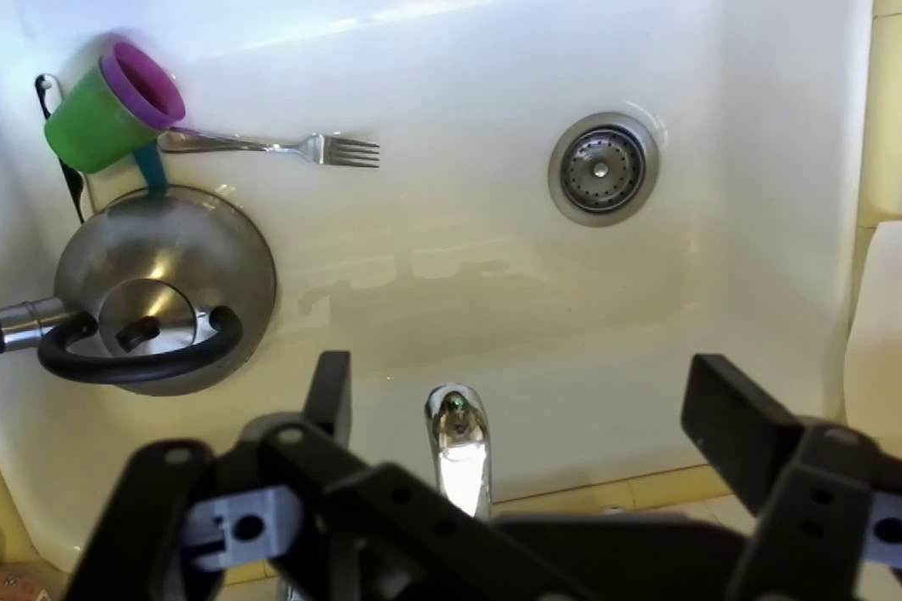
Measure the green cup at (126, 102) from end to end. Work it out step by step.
True size ~ 11.8 cm
Edge pixels: (66, 163), (161, 68)
Size in the image = sqrt((161 - 66)**2 + (163 - 68)**2) = 134 px
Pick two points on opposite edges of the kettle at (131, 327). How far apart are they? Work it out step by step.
True size ~ 16.1 cm
Edge pixels: (66, 245), (183, 393)
Size in the image = sqrt((183 - 66)**2 + (393 - 245)**2) = 189 px
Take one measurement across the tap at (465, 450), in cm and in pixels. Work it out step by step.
True size ~ 2.6 cm
Edge pixels: (433, 456), (490, 447)
Size in the image = sqrt((490 - 433)**2 + (456 - 447)**2) = 58 px
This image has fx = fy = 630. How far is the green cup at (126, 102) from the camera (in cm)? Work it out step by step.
Depth = focal length * true size / size in the image = 630 * 11.8 / 134 = 55.5 cm
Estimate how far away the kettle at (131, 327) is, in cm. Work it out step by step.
Depth = focal length * true size / size in the image = 630 * 16.1 / 189 = 53.7 cm
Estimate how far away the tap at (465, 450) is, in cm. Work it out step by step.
Depth = focal length * true size / size in the image = 630 * 2.6 / 58 = 28.2 cm
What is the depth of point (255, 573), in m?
0.559
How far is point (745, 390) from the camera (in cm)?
13.5
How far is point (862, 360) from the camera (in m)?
0.505
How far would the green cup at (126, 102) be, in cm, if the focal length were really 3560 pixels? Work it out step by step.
Depth = focal length * true size / size in the image = 3560 * 11.8 / 134 = 313.5 cm
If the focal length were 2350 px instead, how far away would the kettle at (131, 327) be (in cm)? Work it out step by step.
Depth = focal length * true size / size in the image = 2350 * 16.1 / 189 = 200.2 cm
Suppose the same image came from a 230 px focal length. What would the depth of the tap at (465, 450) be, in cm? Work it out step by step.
Depth = focal length * true size / size in the image = 230 * 2.6 / 58 = 10.3 cm
